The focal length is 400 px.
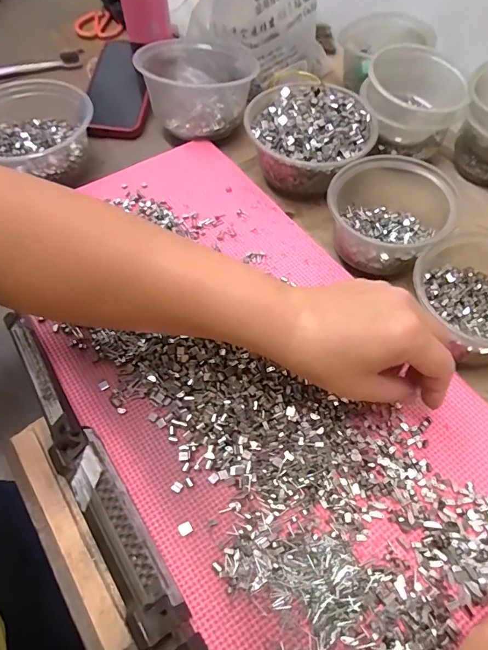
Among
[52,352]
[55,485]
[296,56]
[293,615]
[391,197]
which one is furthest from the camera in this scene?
[296,56]

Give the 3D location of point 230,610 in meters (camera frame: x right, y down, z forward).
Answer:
(-0.008, 0.182, 0.231)

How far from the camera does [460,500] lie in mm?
265

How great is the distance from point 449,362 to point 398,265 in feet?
0.493

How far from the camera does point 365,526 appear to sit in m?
0.257

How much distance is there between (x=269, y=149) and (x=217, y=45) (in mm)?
198

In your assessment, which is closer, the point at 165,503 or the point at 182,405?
the point at 165,503

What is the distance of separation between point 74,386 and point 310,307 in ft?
0.667

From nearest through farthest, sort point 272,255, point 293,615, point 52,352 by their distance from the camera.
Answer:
point 293,615, point 52,352, point 272,255

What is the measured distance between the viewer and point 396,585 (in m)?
0.235

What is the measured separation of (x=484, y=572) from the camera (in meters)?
0.235

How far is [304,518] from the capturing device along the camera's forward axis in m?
0.260

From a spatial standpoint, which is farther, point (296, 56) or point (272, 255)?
point (296, 56)

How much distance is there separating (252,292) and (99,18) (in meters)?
0.653

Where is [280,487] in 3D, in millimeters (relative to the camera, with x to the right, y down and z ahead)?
(26, 118, 270)

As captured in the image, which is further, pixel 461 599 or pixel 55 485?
pixel 55 485

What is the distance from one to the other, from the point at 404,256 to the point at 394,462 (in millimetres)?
185

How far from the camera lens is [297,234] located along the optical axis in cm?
41.6

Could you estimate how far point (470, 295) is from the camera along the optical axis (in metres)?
0.363

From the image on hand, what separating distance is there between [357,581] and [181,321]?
19.8 centimetres

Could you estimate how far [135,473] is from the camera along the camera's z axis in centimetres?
28.0

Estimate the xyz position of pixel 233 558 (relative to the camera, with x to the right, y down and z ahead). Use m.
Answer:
(-0.007, 0.157, 0.246)

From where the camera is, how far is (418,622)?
8.70 inches
